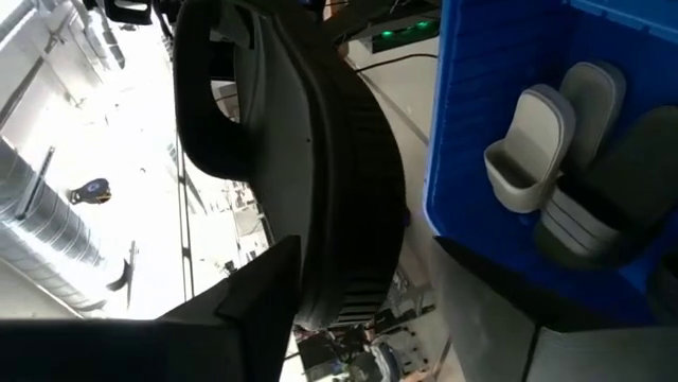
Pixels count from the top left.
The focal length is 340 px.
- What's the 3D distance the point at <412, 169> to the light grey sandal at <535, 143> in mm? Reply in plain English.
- Estimated: 2727 millimeters.
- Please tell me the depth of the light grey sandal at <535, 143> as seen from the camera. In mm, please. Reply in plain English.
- Somewhere near 477 millimeters.
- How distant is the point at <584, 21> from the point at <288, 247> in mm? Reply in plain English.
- Around 539 millimeters, point to point.
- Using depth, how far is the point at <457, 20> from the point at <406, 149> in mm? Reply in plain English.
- Roughly 2801 millimeters in a straight line.
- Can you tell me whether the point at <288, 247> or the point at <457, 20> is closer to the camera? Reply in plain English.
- That's the point at <288, 247>.
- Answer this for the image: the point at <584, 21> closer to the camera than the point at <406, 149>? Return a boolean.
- true
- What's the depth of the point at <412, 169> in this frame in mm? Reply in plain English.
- I'd say 3172 millimeters.
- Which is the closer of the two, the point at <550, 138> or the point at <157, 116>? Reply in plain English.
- Pretty sure it's the point at <550, 138>.
